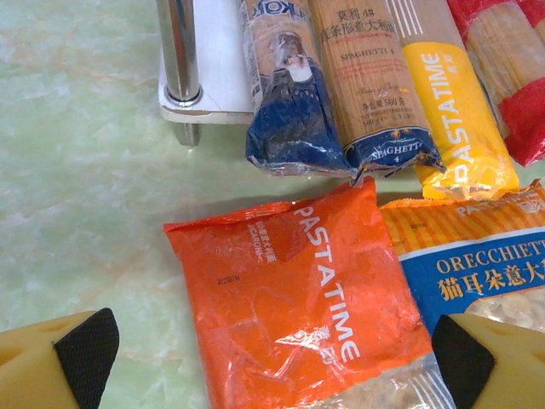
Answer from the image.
the shiny shelf post at (179, 52) above/below tool axis (wrist cam) = 5.2 centimeters up
jaw tip to the orange bag at (298, 299) distance = 14.5 centimeters
the shiny shelf post at (179, 52) left/right of gripper = Left
forward distance from fingertips along the gripper's axis to the shiny shelf post at (179, 52) = 18.0 centimeters
